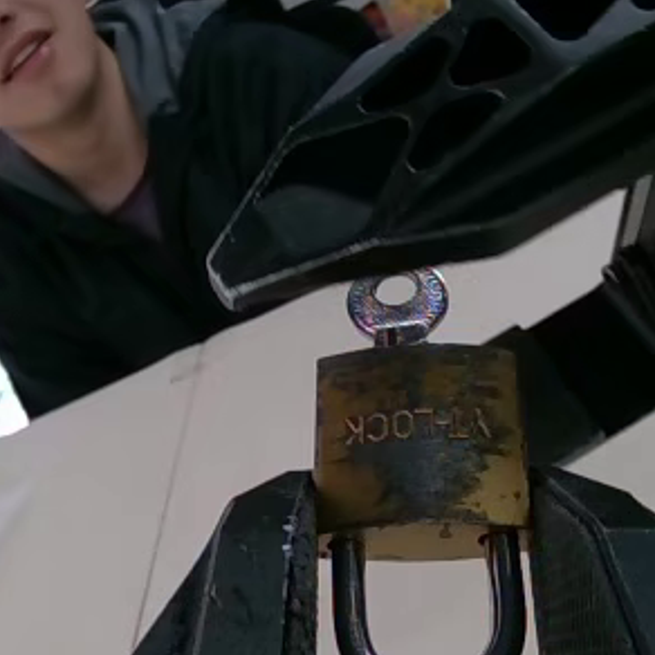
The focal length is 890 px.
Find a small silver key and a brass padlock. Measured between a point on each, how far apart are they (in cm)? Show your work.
Small silver key: pixel (404, 312), depth ≈ 10.7 cm
Brass padlock: pixel (418, 460), depth ≈ 9.7 cm
Gap across the image ≈ 1.8 cm
Depth gap = 10.7 − 9.7 = 1.0 cm
Distance = √(gap across the image² + depth gap²) = √(1.8² + 1.0²) = 2.1 cm
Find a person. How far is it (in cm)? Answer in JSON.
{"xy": [104, 223], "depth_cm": 84.2}
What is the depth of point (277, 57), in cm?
82.2
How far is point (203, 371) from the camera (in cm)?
71.0
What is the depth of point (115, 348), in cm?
88.5
